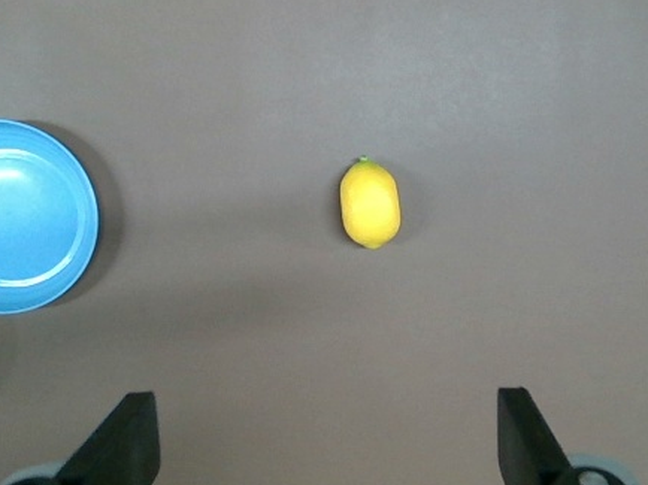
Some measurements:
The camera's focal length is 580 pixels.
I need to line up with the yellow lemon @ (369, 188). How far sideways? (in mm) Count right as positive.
16
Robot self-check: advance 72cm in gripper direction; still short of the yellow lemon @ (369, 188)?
nope
